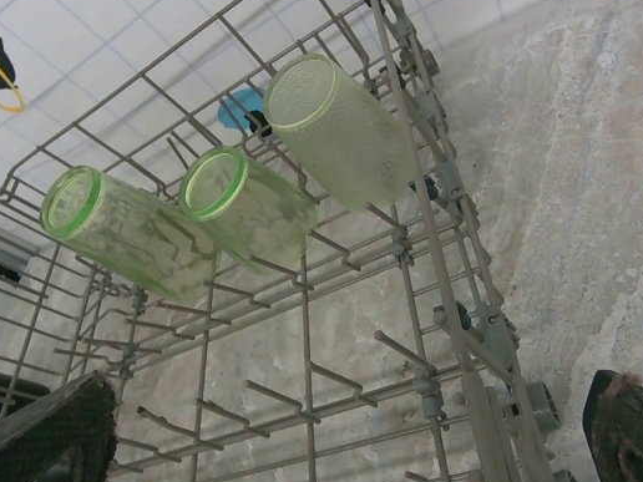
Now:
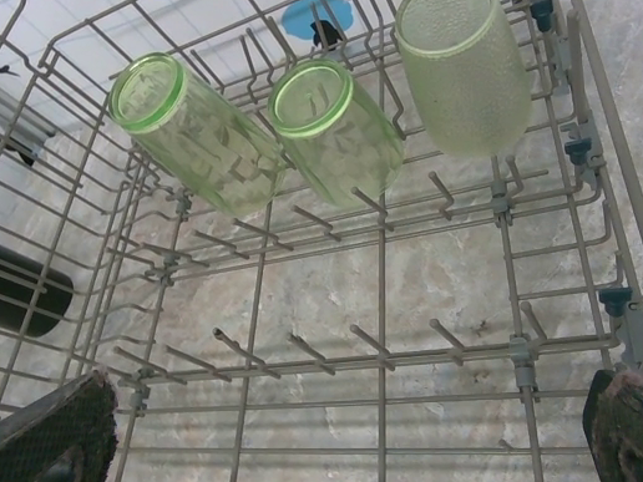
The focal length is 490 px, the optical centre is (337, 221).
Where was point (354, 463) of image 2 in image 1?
out of view
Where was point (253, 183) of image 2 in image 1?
[192, 269]
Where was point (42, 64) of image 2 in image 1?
[3, 191]
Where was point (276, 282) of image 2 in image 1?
[226, 357]
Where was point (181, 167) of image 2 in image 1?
[117, 264]
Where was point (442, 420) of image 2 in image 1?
[378, 466]
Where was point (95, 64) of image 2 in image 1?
hidden
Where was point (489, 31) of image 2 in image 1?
[336, 100]
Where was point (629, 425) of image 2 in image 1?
on the gripper
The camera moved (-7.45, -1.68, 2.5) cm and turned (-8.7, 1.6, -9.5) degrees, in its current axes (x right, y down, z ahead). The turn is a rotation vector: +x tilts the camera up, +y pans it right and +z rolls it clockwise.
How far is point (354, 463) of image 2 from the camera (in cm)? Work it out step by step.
Same point in image 1: out of view, so can't triangulate
Depth by eye ≈ 33.0 cm
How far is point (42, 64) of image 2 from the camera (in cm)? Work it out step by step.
Same point in image 1: (3, 191)
Lens distortion: small
With the camera's turn undone = (3, 191) rotated by (8.7, -1.6, 9.5) degrees = (-12, 55)
Disparity in x = -12 - 42 = -54 px
Pixels from centre = -12 - 337 = -349 px
Depth = (focal length * move right - pixels from centre * move ahead) / disparity = (490 * (-7.45) - (-349) * 2.5) / (-54) = (-3650.5 - (-872.5)) / (-54) = -2778 / (-54) = 51.4 cm
